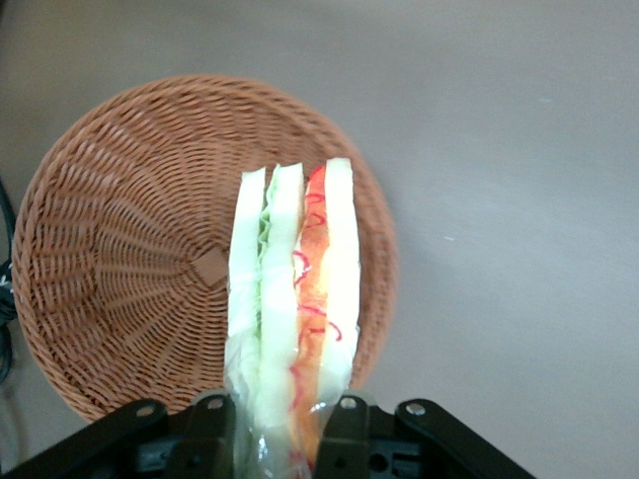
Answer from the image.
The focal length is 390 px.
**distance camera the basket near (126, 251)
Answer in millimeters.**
336 mm.

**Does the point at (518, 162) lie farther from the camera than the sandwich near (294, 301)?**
Yes.

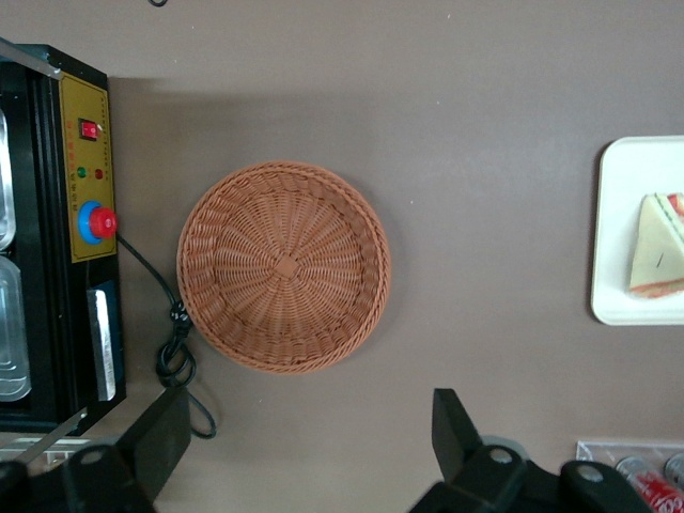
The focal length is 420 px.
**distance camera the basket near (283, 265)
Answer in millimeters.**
605 mm.

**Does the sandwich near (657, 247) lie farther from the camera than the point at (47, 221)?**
Yes.

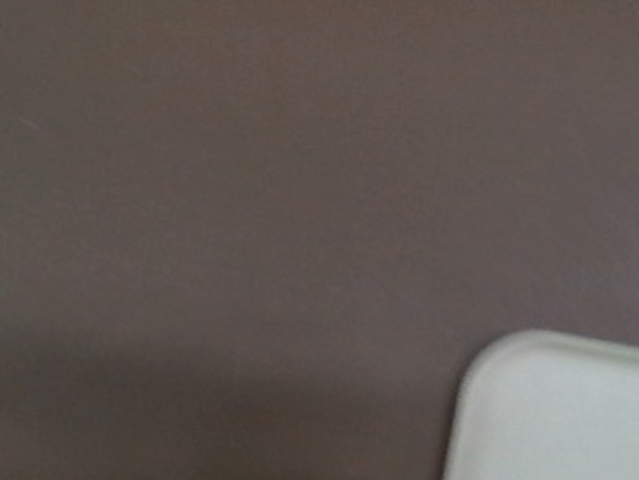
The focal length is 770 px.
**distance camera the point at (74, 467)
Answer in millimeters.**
361 mm.

